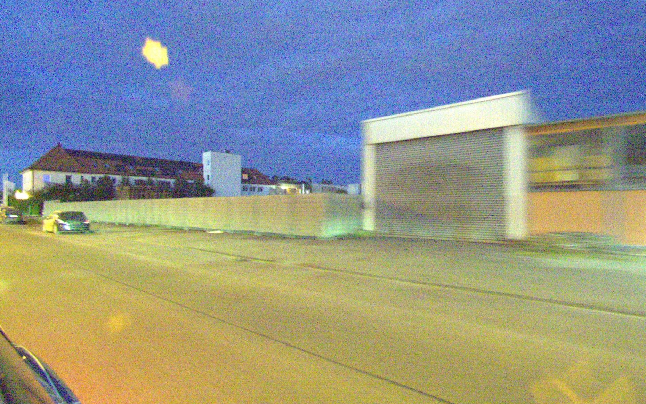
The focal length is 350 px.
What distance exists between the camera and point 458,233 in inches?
561

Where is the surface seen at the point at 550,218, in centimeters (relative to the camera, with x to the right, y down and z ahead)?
(801, 58, 1228)

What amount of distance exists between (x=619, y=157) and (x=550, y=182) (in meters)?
1.98

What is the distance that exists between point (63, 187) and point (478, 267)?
70733 mm

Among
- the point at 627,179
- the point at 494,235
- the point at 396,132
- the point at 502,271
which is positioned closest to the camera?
the point at 502,271

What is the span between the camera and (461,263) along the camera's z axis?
31.4ft

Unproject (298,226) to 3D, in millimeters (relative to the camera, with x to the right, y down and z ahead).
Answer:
(-1130, 1108, 16160)

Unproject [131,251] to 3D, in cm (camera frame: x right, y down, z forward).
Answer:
(-790, 196, 1426)

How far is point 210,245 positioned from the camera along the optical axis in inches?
625

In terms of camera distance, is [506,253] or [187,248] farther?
[187,248]

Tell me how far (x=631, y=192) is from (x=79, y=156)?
77.5 meters

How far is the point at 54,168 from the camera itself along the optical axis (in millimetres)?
59288

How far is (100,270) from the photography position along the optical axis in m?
9.12

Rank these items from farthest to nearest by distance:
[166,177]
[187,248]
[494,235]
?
[166,177] > [187,248] > [494,235]

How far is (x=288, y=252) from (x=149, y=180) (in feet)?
220

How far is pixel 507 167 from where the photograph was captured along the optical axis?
1320cm

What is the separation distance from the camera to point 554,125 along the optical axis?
1185 cm

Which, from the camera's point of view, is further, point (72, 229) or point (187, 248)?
point (72, 229)

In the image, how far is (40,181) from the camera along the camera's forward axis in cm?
5745

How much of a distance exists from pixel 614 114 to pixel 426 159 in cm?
638

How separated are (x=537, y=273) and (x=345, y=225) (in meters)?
8.97

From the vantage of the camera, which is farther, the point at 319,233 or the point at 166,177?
the point at 166,177

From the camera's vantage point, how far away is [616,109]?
10.9 meters
